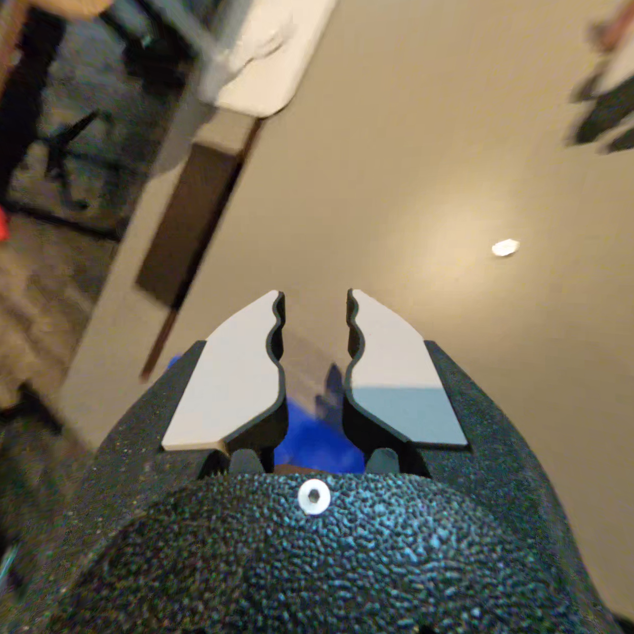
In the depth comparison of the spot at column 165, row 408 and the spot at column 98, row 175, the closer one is the spot at column 165, row 408.
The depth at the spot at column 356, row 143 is 31 cm.
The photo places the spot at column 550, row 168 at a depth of 24 cm.
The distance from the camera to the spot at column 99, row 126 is 184 cm.
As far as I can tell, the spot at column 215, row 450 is 6 cm from the camera.
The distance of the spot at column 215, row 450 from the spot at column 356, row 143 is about 35 cm.
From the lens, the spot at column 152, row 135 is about 164 cm away.
